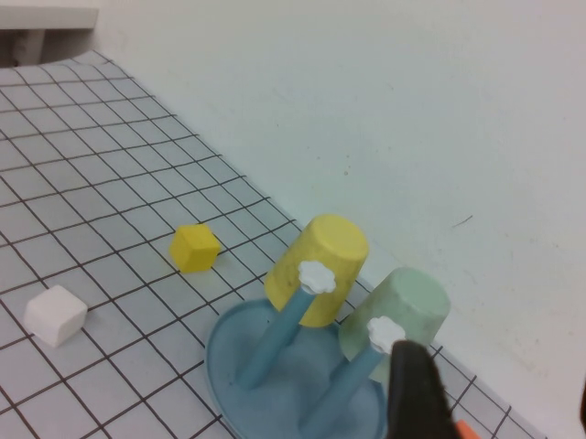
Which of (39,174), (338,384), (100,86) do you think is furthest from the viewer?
(100,86)

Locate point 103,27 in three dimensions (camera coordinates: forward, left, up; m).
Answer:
(0.733, 0.240, 0.261)

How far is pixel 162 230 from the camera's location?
21.21 inches

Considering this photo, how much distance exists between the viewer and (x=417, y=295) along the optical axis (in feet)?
1.354

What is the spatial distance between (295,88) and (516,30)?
8.99 inches

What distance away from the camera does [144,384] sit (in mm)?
410

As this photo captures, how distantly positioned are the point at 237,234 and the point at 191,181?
0.087m

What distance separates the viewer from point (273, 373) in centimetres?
46.6

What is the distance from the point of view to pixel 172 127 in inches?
26.60

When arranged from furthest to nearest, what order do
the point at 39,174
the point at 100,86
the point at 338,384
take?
the point at 100,86 > the point at 39,174 > the point at 338,384

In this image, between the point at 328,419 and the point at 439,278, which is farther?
the point at 439,278

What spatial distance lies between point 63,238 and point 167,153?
0.620 ft

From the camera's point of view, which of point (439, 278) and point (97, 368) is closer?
point (97, 368)

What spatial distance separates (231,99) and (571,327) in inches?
16.92

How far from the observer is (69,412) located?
1.224ft

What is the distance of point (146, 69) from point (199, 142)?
0.125m

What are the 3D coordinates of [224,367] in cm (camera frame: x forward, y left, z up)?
(45.0, 5.0, -11.5)

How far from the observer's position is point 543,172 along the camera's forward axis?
1.572ft

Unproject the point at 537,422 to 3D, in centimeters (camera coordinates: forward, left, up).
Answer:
(55.3, -24.9, -19.5)

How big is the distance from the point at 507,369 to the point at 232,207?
329 mm

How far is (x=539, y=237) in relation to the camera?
0.498 m

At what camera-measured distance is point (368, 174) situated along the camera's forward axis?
577 millimetres
